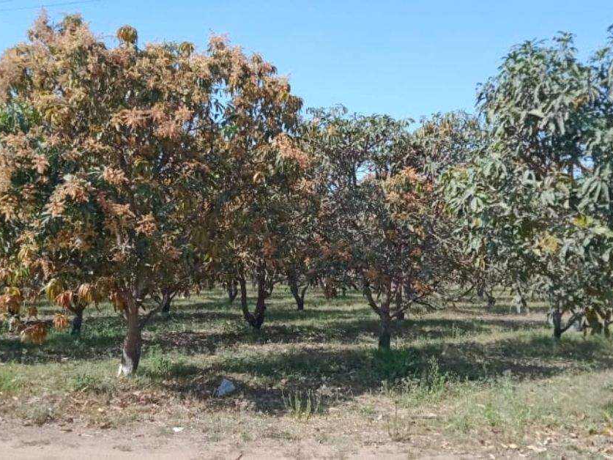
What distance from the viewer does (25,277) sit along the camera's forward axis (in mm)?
8132

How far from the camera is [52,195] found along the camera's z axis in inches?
306

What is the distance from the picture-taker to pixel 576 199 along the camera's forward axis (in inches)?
273

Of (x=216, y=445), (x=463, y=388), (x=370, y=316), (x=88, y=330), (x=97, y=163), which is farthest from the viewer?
(x=370, y=316)

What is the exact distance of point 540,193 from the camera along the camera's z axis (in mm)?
6883

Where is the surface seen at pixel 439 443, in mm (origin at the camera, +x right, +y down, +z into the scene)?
(1366, 2205, 7133)

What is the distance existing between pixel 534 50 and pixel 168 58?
4.84 m

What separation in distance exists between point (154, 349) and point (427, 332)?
7.77 metres

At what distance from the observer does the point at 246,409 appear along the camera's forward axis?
8850 mm

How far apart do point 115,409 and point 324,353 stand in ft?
20.5

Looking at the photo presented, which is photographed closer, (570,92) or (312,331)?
(570,92)

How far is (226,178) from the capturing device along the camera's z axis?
9.86 metres

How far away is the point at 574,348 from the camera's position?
15.3m

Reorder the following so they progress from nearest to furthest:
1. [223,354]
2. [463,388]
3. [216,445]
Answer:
[216,445] → [463,388] → [223,354]

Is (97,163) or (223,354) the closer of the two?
(97,163)

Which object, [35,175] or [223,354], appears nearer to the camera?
[35,175]

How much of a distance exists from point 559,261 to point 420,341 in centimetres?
885

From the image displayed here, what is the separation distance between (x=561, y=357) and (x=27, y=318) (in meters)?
10.5

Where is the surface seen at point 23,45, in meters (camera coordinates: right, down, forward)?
(-3.93, -2.57, 9.34)

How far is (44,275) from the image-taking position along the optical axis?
8.62 m

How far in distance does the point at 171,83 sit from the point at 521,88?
14.8ft

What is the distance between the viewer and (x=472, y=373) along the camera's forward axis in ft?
38.9

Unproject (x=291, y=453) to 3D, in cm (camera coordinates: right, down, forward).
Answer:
(-15, 219, 671)
